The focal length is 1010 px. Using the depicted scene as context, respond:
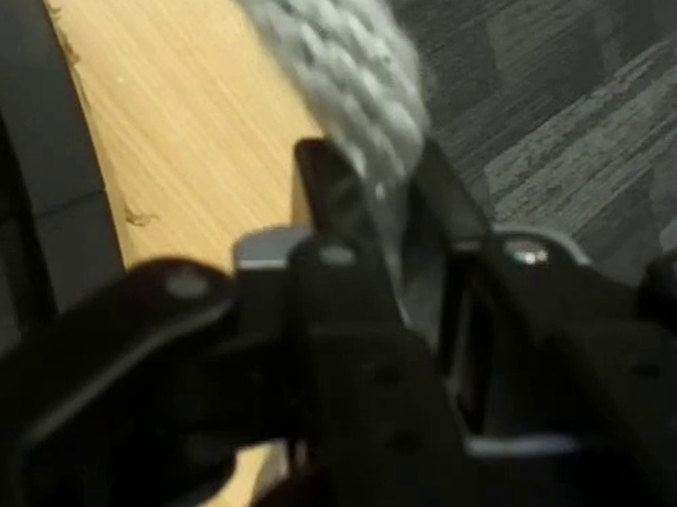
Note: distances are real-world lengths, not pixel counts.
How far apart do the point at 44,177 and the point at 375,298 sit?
0.190 metres

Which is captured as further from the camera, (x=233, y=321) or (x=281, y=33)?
(x=281, y=33)

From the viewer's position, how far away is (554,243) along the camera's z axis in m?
0.135

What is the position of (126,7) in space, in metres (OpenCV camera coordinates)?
(-0.082, -0.095, 0.380)

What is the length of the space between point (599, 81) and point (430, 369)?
82.40 inches

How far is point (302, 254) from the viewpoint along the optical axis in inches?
5.05

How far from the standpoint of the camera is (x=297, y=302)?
0.385 feet

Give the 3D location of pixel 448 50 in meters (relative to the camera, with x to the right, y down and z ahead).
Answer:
(0.191, -0.358, 1.782)

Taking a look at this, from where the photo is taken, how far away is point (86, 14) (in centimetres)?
36.8

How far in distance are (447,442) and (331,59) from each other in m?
0.081

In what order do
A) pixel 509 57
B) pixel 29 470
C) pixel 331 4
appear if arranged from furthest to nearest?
1. pixel 509 57
2. pixel 331 4
3. pixel 29 470

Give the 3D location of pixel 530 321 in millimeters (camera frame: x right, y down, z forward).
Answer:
(21, 7, 115)

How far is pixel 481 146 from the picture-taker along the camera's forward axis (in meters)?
1.872

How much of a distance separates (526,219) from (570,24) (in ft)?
1.305

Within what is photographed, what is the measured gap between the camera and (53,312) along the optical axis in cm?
29.6

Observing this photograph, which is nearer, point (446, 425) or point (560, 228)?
point (446, 425)

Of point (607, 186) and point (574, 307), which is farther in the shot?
point (607, 186)

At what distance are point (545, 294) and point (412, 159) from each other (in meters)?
0.045

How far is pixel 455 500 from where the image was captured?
0.080 m

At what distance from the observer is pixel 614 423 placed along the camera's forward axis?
0.095m

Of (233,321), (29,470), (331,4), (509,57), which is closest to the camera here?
(29,470)

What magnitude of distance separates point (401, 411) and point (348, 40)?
7.7 centimetres

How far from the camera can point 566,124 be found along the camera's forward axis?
2.032 metres
